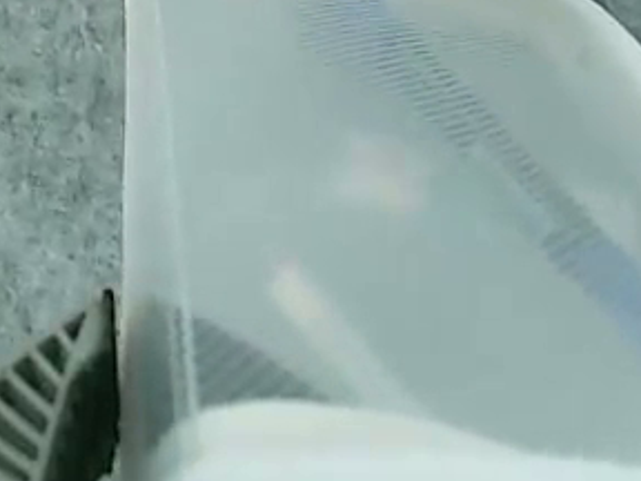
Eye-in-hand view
Give me the depth of the spot at pixel (584,3). [millimeters]
279 mm

How far is the spot at pixel (354,119) away from the spot at pixel (386,210), in millimeters?
25 mm

Determine whether the spot at pixel (354,119) is located at a distance greater than 100 mm from the camera. True or false?
true

